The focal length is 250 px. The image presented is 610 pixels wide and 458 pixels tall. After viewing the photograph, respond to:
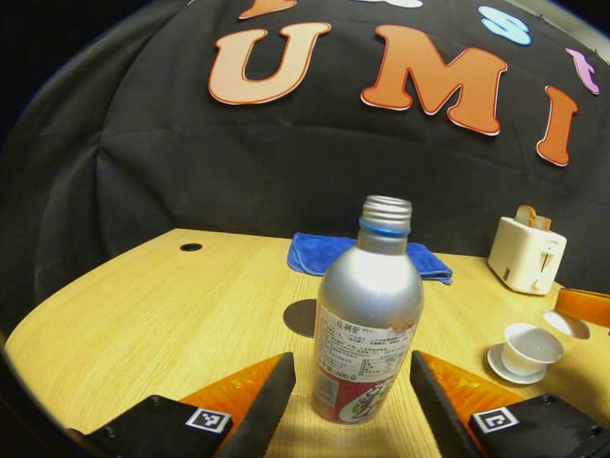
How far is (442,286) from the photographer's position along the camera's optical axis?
1.432 ft

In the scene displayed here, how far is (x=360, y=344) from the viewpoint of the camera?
11.1cm

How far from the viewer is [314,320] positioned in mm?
306

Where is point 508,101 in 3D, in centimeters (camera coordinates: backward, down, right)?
(-41.9, -42.8, 52.1)

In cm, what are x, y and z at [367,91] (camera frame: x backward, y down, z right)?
(-49.7, -37.6, 13.0)

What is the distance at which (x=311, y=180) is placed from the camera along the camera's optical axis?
591mm

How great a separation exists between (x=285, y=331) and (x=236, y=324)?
65mm

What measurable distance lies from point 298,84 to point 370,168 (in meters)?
0.300

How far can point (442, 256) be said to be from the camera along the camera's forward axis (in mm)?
610

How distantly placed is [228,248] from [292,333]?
1.099 feet

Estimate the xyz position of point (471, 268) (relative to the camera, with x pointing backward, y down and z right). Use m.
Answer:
(-0.545, 0.113, 0.441)

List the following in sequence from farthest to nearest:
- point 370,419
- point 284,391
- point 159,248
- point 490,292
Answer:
point 159,248 → point 490,292 → point 370,419 → point 284,391

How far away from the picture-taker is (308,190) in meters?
0.600

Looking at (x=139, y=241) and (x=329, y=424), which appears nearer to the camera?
(x=329, y=424)

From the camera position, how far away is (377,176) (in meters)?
0.573

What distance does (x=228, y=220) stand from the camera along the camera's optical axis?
25.30 inches

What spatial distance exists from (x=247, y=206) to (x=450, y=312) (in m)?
0.531

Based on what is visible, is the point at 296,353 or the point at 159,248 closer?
the point at 296,353

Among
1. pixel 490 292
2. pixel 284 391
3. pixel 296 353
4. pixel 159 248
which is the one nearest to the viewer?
pixel 284 391

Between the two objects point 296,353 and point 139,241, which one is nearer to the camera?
point 296,353

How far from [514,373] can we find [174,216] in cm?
81.4

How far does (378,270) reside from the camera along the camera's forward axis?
0.113 m

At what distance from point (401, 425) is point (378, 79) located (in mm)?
704
